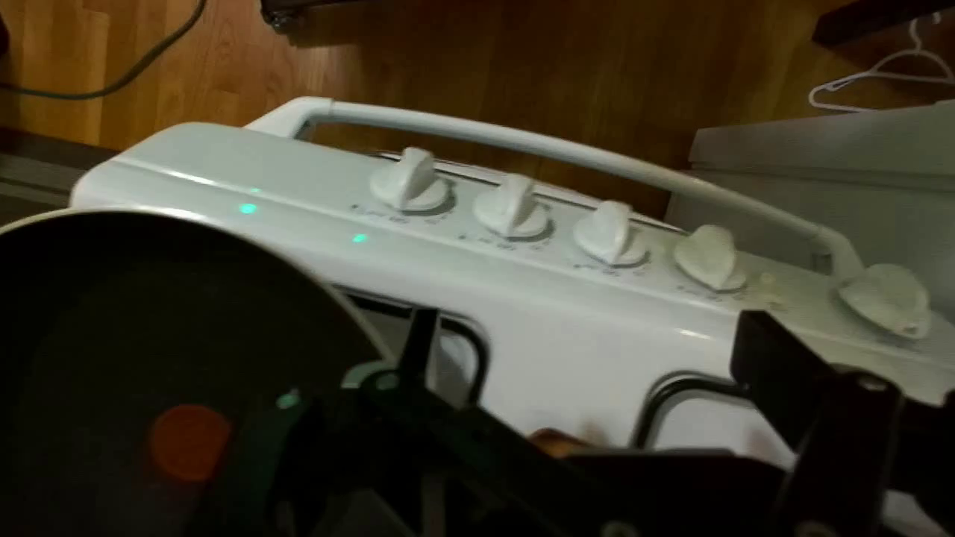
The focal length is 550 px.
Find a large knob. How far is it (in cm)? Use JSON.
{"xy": [605, 233], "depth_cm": 35.0}
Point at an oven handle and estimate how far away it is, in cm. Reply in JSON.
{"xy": [289, 121], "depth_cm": 44.3}
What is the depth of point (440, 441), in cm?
8.9
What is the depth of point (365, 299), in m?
0.314
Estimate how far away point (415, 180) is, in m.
0.347
